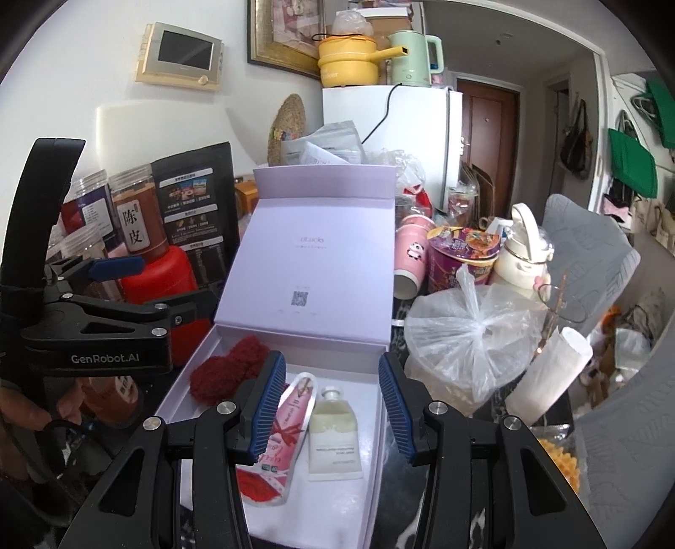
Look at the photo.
How far would I have to move to get from the point at column 219, row 413 to the point at column 118, row 234 in a straight line in inches? Reply in plain English.

It's about 14.4 in.

What depth would a depth sensor at the camera report for the point at column 339, row 431 in inches? Reply in plain English.

About 9.3 in from the camera.

I'm checking: the point at column 118, row 234 further than 8 in from the camera?

Yes

Find the depth of the point at column 508, row 190. Measure in inches. Reply in plain English.

The camera is 112.8 in from the point at column 508, row 190.

